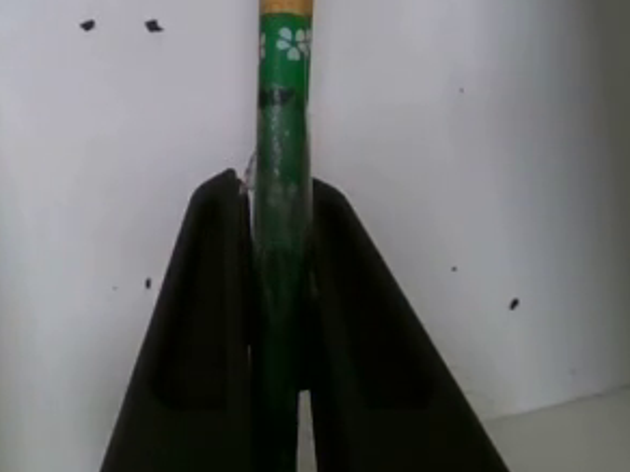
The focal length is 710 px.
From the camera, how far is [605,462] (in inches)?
7.13

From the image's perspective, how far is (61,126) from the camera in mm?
178

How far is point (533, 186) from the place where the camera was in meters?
0.203

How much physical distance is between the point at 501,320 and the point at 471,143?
0.164ft

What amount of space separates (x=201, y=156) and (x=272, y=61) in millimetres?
79

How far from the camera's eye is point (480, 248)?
0.659 ft

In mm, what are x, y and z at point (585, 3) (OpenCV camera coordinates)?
(74, -64, 202)

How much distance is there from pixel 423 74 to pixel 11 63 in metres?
0.111

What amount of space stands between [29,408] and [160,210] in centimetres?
6.6

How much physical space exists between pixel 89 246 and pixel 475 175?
0.352 ft

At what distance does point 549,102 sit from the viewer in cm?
20.2

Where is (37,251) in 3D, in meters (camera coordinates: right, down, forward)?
(-0.076, 0.004, 0.182)

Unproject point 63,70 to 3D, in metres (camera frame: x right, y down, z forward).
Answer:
(-0.067, -0.044, 0.176)

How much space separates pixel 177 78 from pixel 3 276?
7.2 centimetres

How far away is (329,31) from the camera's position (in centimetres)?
18.7

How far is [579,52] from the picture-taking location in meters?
0.203

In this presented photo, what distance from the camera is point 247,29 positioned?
18.1 cm

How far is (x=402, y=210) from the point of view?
0.641 feet
